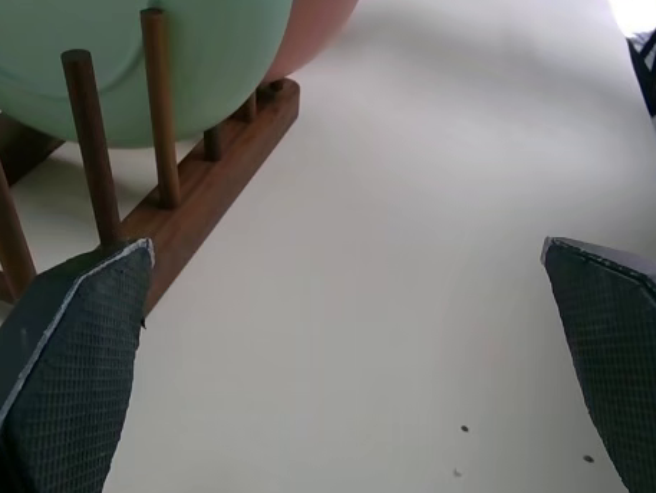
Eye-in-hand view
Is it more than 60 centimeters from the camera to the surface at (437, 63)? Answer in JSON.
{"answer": false}
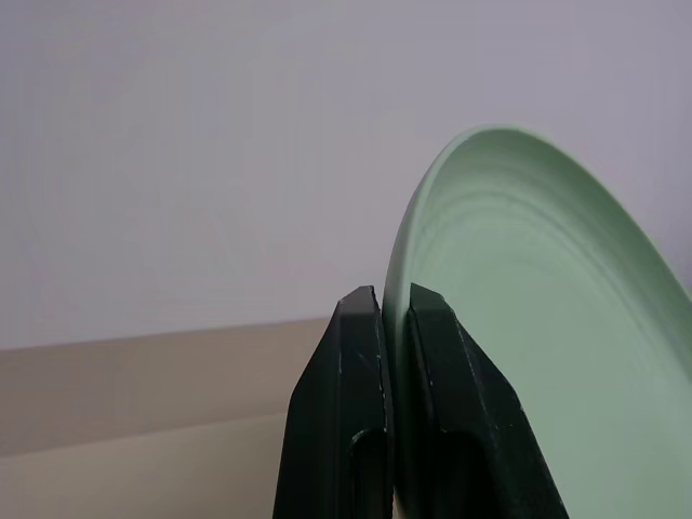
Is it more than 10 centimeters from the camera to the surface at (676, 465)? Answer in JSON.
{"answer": true}
